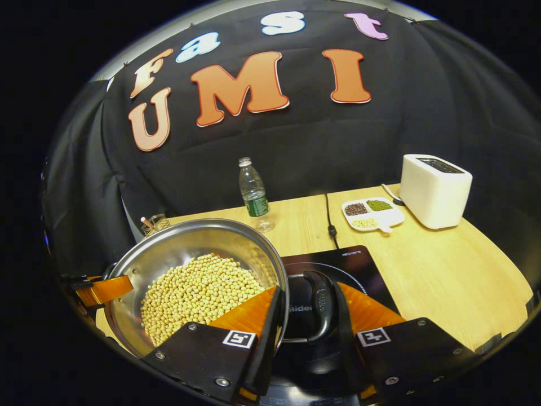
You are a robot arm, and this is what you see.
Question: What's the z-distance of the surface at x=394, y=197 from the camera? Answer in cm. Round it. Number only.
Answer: 48

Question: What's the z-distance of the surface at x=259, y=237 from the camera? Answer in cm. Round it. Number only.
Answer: 20

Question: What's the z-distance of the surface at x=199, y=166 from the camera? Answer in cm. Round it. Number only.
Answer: 70

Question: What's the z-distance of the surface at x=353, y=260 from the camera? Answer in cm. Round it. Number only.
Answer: 27

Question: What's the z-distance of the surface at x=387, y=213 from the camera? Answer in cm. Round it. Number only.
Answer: 41

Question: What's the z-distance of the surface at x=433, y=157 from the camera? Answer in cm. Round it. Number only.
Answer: 33

